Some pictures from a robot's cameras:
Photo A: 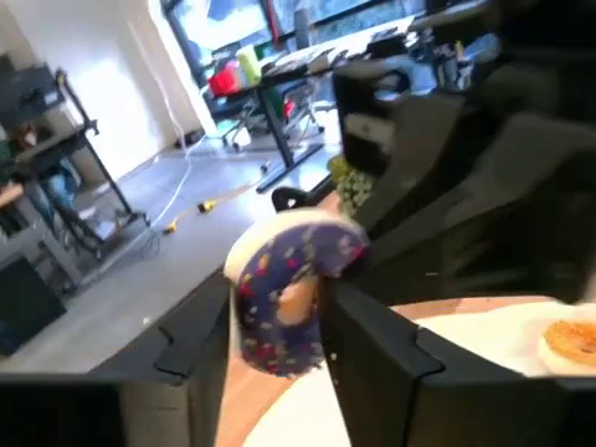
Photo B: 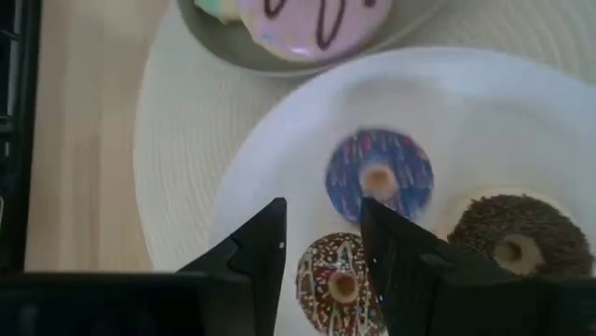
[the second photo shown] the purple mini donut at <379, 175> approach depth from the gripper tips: 0.03 m.
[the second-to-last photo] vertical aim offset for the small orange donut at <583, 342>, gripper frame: Down by 0.11 m.
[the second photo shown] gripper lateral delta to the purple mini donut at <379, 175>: Right by 0.03 m.
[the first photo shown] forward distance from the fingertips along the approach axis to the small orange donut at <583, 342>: 0.13 m.
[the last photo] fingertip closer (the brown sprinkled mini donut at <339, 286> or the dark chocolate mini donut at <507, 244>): The brown sprinkled mini donut.
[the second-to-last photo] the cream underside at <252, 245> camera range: 0.10 m.
